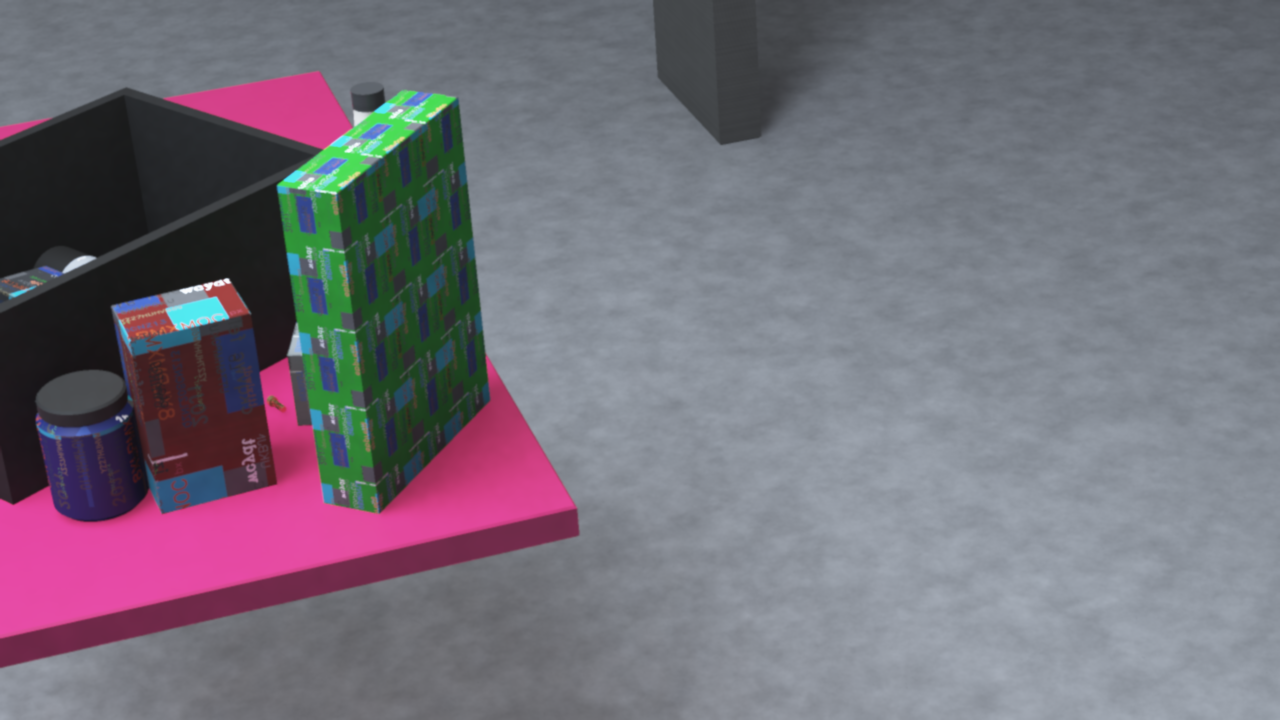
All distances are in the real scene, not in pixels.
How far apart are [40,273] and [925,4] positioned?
3.476 m

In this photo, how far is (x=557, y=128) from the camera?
4.946 m

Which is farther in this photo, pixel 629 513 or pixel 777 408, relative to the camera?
pixel 777 408

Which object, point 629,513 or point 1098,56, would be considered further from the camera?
point 1098,56

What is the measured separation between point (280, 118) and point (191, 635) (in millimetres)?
981

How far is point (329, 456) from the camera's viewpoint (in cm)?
197.2

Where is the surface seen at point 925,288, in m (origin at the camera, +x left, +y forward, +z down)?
(-0.496, 4.220, -0.124)

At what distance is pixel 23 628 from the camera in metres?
1.866

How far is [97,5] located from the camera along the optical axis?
577.7 cm

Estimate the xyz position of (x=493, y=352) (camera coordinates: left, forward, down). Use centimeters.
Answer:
(24.8, 411.3, -1.3)

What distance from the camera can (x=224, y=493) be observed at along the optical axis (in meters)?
2.014

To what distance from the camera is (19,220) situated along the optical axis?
2.312 m

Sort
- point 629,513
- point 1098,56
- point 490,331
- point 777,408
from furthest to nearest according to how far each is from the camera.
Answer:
point 1098,56, point 490,331, point 777,408, point 629,513

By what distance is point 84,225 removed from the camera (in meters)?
2.374

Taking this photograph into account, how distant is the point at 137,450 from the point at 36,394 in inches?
3.98

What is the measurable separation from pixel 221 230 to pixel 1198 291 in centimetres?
241.3

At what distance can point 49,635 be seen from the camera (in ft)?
6.142

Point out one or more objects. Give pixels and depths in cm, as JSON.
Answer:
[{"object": "jar", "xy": [91, 446], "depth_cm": 195.7}]
